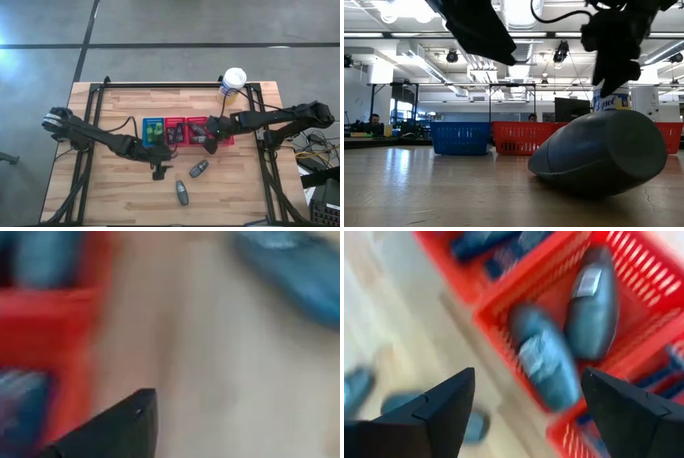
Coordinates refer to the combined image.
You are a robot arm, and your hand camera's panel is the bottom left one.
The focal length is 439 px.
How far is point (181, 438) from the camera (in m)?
0.25
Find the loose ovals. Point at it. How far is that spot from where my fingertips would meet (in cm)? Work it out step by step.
Where the fingertips would meet: at (264, 409), depth ≈ 11.0 cm
Loose ovals: at (301, 266), depth ≈ 24.6 cm
Forward = object depth − fingertip depth = 24.6 − 11.0 = 13.6 cm
Right of the fingertips ≈ 3.4 cm
Down from the fingertips ≈ -5.6 cm
Straight-line distance = √(forward² + right² + down²) = √(13.6² + 3.4² + (-5.6)²) = 15.1 cm
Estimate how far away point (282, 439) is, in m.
0.24
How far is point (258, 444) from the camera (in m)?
0.24
